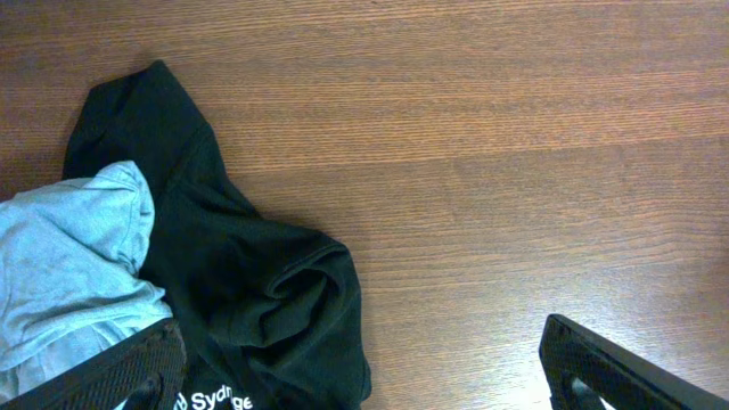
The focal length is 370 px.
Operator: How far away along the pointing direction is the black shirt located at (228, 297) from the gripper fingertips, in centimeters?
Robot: Close to 14 centimeters.
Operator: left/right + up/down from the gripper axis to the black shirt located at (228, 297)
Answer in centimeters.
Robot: The in-plane displacement from the gripper axis to the black shirt located at (228, 297) amounts to 10 centimeters left and 10 centimeters down.
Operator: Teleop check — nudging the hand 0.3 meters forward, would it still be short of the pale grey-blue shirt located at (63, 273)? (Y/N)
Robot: N
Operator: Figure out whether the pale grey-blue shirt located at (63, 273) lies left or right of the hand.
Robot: It's left for the pale grey-blue shirt located at (63, 273).
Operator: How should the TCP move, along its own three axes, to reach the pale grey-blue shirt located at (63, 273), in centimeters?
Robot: The hand-frame displacement from the fingertips to the pale grey-blue shirt located at (63, 273) is 19 centimeters left, 7 centimeters down and 12 centimeters forward.
